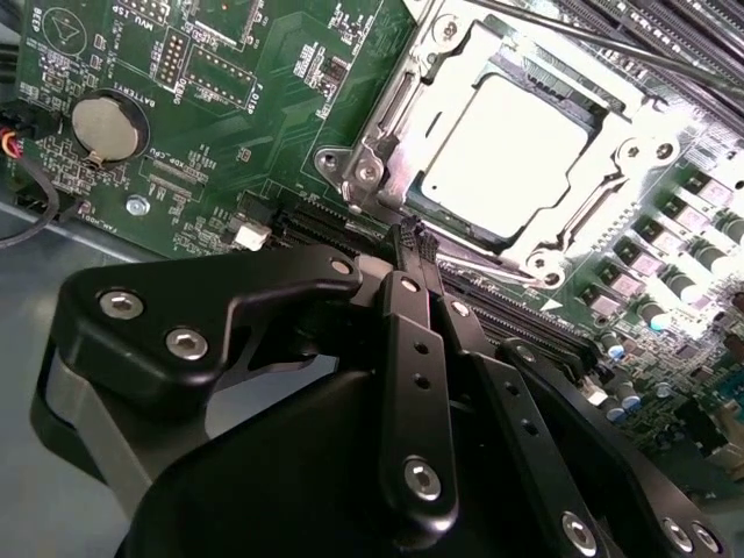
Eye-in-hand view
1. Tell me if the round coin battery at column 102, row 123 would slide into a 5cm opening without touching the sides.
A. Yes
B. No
A
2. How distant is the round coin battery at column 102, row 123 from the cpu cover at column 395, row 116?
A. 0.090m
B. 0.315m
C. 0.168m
A
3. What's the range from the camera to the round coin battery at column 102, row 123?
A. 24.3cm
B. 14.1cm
B
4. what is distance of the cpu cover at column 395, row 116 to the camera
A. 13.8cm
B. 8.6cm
A
